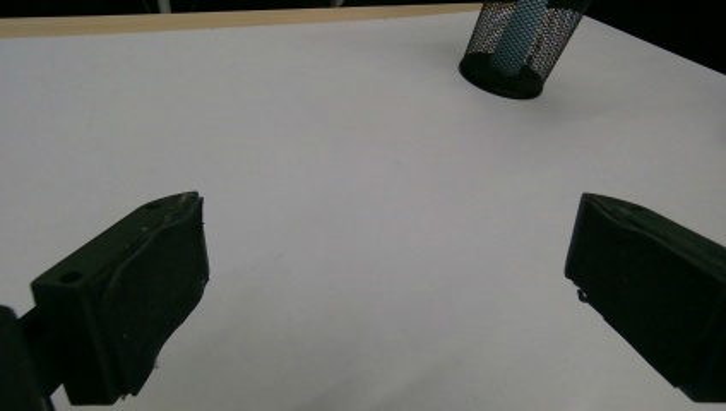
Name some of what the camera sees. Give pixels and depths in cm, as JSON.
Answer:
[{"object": "cup", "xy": [517, 47], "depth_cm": 31.0}]

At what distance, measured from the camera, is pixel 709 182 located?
29.2cm

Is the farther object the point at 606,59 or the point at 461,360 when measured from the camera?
the point at 606,59

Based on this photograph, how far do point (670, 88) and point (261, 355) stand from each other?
1.745 feet

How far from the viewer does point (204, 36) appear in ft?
1.064

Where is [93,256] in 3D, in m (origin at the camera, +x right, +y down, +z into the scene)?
(-0.045, 0.008, 0.062)

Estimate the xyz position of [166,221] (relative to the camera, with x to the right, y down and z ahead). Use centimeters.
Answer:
(-3.9, 0.3, 7.4)

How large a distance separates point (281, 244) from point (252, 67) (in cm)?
18.3

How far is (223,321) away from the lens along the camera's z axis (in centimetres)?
14.7

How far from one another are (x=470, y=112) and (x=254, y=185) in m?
0.193

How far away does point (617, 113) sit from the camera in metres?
0.355

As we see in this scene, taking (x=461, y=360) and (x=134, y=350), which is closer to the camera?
(x=134, y=350)

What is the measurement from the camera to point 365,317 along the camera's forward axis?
0.159 metres

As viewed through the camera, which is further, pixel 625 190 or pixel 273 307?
pixel 625 190

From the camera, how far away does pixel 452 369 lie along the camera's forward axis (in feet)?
0.489

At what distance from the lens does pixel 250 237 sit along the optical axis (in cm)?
17.8

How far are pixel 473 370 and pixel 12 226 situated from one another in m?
0.205

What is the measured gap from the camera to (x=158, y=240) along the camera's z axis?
70 mm
